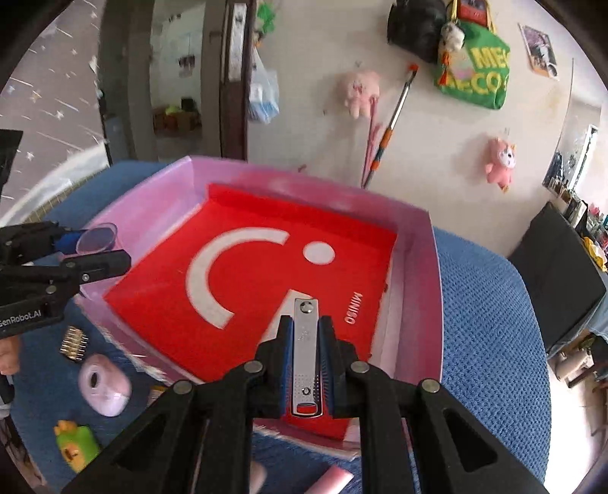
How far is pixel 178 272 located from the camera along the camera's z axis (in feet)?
0.69

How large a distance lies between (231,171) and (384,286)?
8.72 inches

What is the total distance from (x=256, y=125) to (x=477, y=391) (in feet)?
4.60

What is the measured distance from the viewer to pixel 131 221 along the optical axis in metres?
0.21

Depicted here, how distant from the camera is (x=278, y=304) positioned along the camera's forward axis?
199mm

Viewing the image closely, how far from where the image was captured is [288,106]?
3.268 ft

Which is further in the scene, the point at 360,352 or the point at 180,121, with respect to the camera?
the point at 180,121

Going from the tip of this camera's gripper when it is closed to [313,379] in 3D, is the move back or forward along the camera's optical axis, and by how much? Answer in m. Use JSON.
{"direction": "back", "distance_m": 0.034}

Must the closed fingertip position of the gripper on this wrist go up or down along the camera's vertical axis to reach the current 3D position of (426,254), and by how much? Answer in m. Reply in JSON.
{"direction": "up", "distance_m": 0.045}

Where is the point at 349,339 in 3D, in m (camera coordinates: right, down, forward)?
(0.036, 0.061, 0.179)

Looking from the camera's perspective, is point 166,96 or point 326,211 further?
point 166,96

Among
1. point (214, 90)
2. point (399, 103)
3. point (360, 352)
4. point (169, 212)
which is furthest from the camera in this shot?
point (214, 90)

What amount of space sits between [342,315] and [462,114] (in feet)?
3.54

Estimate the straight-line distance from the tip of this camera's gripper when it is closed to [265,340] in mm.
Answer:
60

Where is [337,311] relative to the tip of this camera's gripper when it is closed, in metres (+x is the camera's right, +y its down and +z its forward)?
(0.027, 0.005, 0.068)

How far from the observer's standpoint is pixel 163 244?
23.7 centimetres

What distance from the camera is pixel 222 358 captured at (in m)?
0.16

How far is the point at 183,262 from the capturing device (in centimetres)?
22.1

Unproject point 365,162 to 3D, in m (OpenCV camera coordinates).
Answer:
(0.279, -0.466, 0.974)

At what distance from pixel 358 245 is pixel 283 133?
111.0 centimetres

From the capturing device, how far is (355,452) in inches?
3.53

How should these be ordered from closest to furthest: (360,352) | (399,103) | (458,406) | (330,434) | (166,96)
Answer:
(458,406) < (330,434) < (360,352) < (399,103) < (166,96)

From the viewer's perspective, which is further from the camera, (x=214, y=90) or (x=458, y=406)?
(x=214, y=90)

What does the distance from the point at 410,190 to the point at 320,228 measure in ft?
3.25

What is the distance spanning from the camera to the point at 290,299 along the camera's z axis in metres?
0.20

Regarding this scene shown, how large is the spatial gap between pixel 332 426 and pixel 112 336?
166 millimetres

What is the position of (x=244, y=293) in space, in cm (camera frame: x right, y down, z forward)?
(-5.4, 2.7, 20.4)
